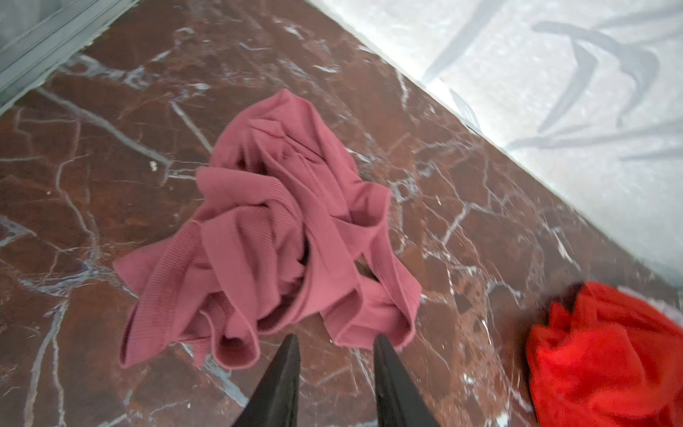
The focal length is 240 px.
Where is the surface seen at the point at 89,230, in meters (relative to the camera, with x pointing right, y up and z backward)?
(-0.190, -0.013, -0.181)

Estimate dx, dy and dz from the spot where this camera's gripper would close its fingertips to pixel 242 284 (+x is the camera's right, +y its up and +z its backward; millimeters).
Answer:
(-64, 6, -65)

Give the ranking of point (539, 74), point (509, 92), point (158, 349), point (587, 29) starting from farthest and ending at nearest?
point (509, 92) → point (539, 74) → point (587, 29) → point (158, 349)

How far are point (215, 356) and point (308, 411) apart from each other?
10.5 cm

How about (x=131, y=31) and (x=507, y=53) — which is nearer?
(x=131, y=31)

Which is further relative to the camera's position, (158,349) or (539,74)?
(539,74)

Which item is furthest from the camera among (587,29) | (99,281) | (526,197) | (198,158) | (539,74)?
(526,197)

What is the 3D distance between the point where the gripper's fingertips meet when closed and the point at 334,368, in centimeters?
15.7

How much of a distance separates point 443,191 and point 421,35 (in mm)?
221

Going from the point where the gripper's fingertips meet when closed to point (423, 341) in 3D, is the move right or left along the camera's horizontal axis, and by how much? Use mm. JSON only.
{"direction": "right", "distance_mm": 95}

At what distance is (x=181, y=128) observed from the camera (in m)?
0.225

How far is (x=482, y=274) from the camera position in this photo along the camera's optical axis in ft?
1.084

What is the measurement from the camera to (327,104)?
0.979 ft

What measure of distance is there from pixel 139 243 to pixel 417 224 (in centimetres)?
28.4

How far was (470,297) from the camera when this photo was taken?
31.1cm

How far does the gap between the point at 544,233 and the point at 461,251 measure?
0.682 ft

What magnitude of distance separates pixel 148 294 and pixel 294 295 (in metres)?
0.094

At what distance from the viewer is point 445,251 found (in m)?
0.314

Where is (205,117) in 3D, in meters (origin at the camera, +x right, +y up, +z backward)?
(-0.133, 0.087, -0.236)

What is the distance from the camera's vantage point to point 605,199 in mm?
474

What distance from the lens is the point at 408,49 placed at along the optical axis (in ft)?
1.235

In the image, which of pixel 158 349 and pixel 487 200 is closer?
pixel 158 349

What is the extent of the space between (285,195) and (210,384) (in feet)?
0.500

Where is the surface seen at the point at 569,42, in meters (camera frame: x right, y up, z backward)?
(0.294, 0.203, -0.306)

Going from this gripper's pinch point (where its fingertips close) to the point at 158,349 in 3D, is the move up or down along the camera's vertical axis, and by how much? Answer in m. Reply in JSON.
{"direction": "down", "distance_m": 0.025}

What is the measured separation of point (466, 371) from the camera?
281 millimetres

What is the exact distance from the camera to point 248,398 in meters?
0.194
